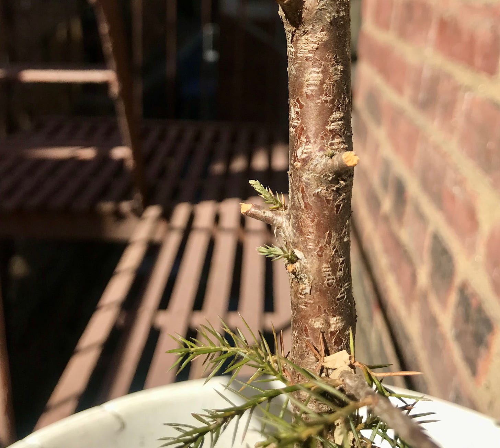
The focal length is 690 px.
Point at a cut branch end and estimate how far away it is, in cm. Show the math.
Position in the image: (342, 162)
Opposite edges: (327, 167), (358, 156)
Span in pixels = √((358 − 327)² + (167 − 156)²) = 33 px
True span ≈ 1.1 cm
Distance = focal length × true span ÷ span in pixels = 690 × 1.1 ÷ 33 = 23.0 cm
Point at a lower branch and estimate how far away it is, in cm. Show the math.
Position in the image: (264, 214)
Opposite edges: (241, 207), (284, 221)
Span in pixels = √((284 − 241)² + (221 − 207)²) = 45 px
True span ≈ 1.8 cm
Distance = focal length × true span ÷ span in pixels = 690 × 1.8 ÷ 45 = 27.6 cm
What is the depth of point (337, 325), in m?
0.265
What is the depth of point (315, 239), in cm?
25.8
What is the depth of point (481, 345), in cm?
33.1
